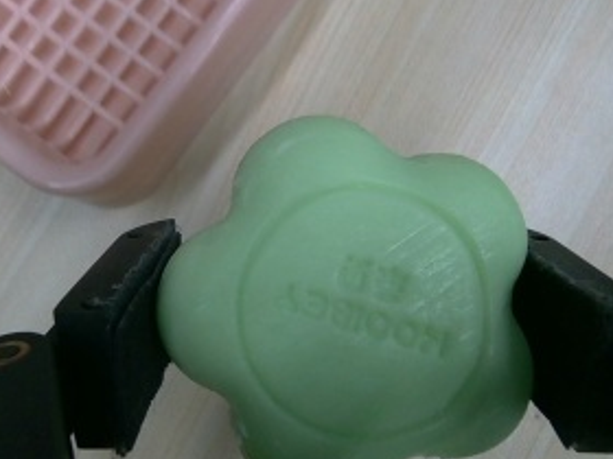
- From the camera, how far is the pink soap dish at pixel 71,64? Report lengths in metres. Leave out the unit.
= 0.14
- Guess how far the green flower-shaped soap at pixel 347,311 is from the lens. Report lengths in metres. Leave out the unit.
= 0.07
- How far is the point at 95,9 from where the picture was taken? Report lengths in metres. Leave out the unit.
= 0.14
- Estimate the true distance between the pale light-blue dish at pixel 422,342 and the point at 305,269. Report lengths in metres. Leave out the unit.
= No pale light-blue dish in this image.
